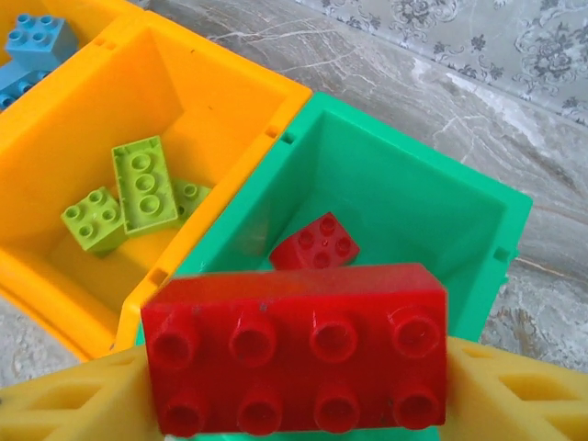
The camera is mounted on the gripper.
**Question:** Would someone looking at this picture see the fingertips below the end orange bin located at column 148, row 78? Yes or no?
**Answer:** yes

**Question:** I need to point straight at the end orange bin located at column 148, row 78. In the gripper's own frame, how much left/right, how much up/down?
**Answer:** left: 9.6 centimeters, up: 5.7 centimeters

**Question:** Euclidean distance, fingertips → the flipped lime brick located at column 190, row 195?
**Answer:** about 16.8 centimeters

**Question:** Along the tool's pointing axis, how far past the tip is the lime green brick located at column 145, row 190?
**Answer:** about 14.1 centimeters

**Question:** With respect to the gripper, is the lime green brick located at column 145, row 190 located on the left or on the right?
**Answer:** left

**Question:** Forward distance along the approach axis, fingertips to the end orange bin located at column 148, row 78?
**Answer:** about 17.9 centimeters

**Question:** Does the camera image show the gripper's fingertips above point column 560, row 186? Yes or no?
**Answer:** no

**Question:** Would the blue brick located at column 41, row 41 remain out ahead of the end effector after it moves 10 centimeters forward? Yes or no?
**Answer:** yes

